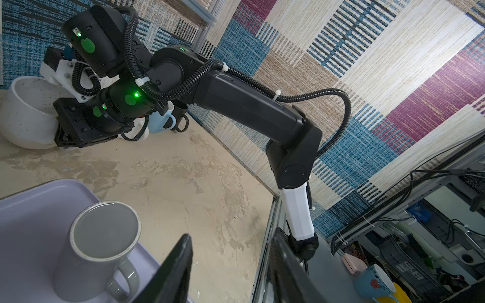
> Is there more horizontal room between the handle located at (130, 277) and the right edge of the photo than between it and the left edge?
a: yes
b: no
a
> Sorting the image centre and the lilac tray located at (39, 212) by x ascending, which comes first, the object or the centre?
a: the centre
b: the object
b
